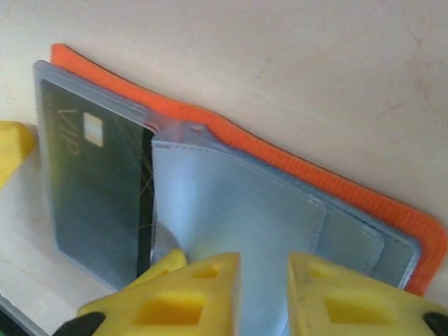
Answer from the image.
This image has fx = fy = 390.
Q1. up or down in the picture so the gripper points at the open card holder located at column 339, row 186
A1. up

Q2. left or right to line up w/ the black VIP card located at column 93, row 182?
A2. left

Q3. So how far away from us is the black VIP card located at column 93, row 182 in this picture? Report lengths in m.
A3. 0.144 m

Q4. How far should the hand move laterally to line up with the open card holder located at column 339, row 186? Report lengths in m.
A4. 0.019 m to the right

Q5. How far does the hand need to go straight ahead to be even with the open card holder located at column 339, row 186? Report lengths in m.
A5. 0.013 m

